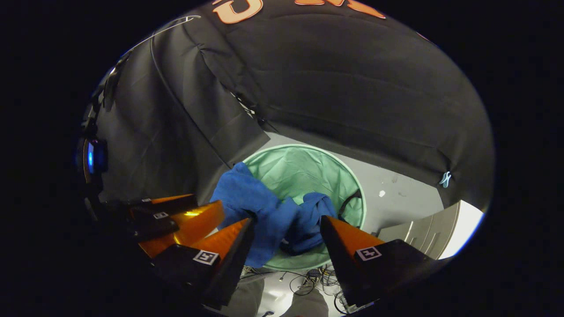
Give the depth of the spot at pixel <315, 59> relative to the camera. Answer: 0.462m
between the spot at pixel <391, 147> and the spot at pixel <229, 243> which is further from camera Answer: the spot at pixel <391, 147>
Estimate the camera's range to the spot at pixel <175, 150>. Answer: 0.660m
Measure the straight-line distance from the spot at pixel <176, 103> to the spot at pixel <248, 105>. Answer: 0.473m
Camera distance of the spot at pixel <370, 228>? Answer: 0.689m
